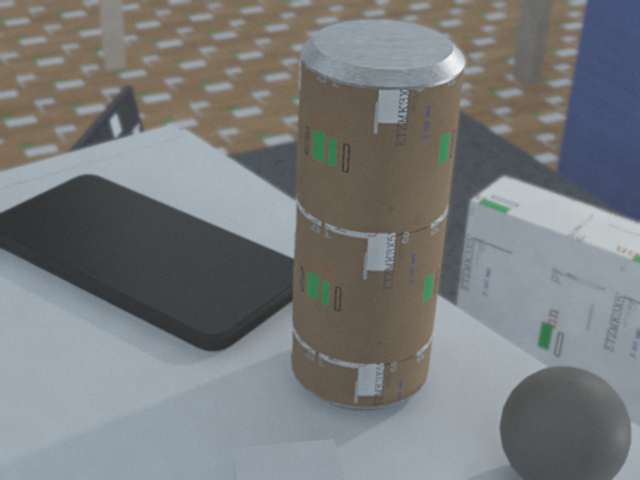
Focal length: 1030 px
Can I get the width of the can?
5.1 centimeters.
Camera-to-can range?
32.9 centimeters.
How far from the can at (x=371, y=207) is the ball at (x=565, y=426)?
9.2 centimeters.
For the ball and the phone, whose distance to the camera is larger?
The phone.
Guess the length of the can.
13.8 centimeters.
